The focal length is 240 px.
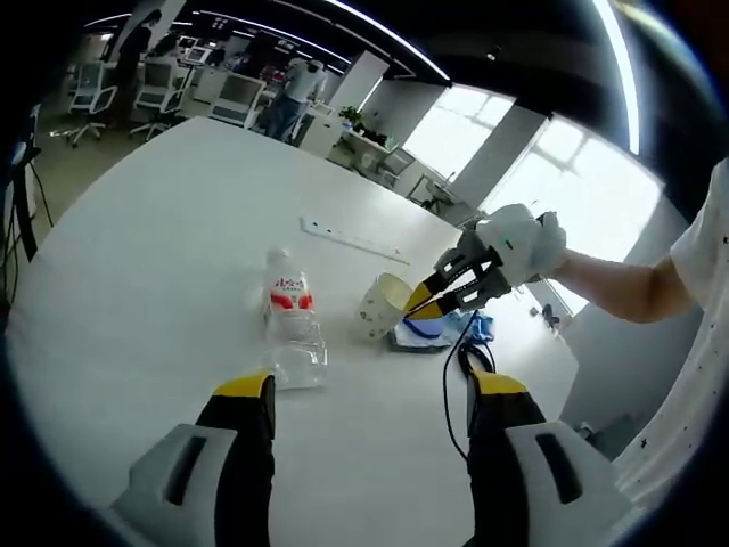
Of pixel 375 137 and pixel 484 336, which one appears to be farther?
pixel 375 137

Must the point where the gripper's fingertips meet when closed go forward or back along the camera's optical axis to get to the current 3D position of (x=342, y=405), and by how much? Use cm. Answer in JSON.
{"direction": "forward", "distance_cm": 10.6}

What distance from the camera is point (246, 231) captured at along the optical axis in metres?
0.343

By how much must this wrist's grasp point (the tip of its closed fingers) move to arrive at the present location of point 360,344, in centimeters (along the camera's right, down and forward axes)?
(-1.1, 4.8, 18.9)

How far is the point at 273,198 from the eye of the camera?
46.2cm

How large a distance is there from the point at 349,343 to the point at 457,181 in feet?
10.905

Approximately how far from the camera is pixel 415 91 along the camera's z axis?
4.307m

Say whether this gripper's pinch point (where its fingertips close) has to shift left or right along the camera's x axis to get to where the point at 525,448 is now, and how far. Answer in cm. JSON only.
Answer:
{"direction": "right", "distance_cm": 4.9}

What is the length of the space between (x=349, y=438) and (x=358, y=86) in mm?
6209

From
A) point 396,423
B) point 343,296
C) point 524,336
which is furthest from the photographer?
point 524,336

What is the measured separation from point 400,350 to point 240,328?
0.229m

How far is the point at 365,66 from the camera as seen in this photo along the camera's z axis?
409.0cm

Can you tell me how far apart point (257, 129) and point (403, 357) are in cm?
283.6

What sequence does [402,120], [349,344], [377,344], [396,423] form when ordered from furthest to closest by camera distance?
[402,120]
[377,344]
[349,344]
[396,423]

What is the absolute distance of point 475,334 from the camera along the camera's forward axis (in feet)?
1.614

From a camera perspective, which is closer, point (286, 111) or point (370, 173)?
point (286, 111)

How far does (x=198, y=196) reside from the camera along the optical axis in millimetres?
326

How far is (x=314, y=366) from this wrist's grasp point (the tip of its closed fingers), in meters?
0.103

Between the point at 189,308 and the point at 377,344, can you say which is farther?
the point at 377,344

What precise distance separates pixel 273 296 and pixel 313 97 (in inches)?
106.27

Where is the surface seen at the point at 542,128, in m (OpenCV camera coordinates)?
(2.186, -1.818, 2.045)

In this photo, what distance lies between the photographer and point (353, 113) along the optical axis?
3.004 meters

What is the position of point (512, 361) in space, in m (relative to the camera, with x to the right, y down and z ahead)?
(0.385, 0.246, 0.538)

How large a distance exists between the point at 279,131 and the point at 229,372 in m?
2.728

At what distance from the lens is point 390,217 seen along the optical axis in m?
0.804

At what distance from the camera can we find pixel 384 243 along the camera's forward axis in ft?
1.989

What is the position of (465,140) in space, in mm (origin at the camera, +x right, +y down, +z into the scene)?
(1482, -2044, 3151)
